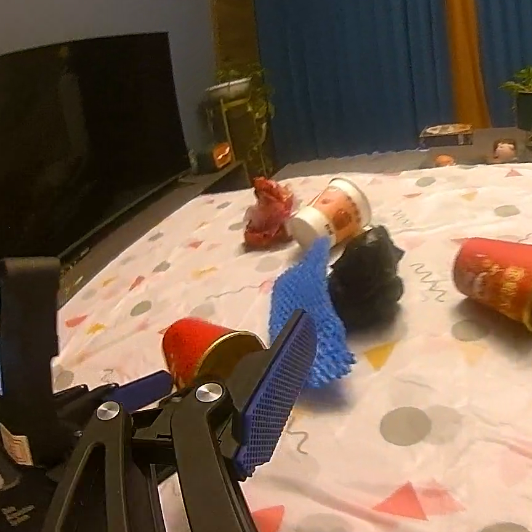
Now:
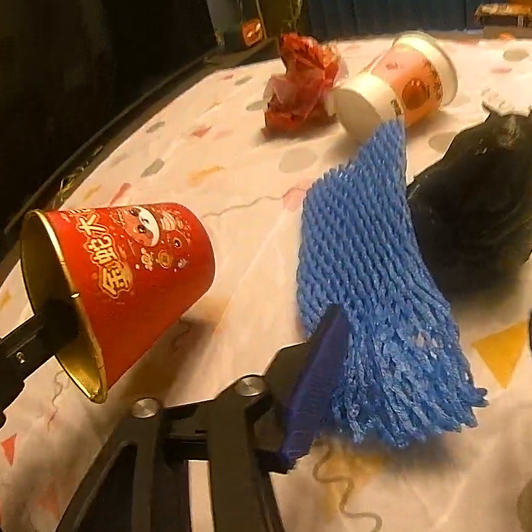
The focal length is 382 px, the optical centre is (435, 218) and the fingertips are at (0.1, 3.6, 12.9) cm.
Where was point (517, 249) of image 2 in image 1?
[389, 303]
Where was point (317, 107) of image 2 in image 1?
[280, 229]
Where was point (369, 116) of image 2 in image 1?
[311, 234]
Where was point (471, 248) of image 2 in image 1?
[358, 300]
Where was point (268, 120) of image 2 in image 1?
[247, 237]
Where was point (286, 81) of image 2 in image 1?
[257, 210]
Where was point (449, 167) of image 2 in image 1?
[345, 260]
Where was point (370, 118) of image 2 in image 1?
[311, 235]
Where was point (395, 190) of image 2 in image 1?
[321, 275]
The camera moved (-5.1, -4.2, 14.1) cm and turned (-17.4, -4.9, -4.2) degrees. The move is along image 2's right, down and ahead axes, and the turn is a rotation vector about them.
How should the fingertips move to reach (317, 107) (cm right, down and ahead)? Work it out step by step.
Same point in image 1: (280, 229)
Lens distortion: small
Corrected for the turn = (280, 229) rotated by (17.4, 4.9, 4.2) degrees = (315, 101)
Parallax in y = 101 - 107 = -6 px, too small to triangulate
Depth ≈ 30.1 cm
Right of the camera ≈ -10.0 cm
Down from the camera ≈ -9.4 cm
From the fingertips = (right, down, depth) - fingertips = (-10.0, -9.4, 30.1) - (0.1, 3.6, 12.9) = (-10.1, -13.0, 17.2) cm
Would closing now pinch that exact spot? no
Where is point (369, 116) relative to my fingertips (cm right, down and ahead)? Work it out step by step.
Same point in image 1: (311, 234)
Lens distortion: too large to triangulate
Depth ≈ 25.4 cm
Right of the camera ≈ -4.5 cm
Down from the camera ≈ -7.1 cm
From the fingertips = (right, down, depth) - fingertips = (-4.5, -7.1, 25.4) - (0.1, 3.6, 12.9) = (-4.6, -10.7, 12.5) cm
Would closing now pinch that exact spot? no
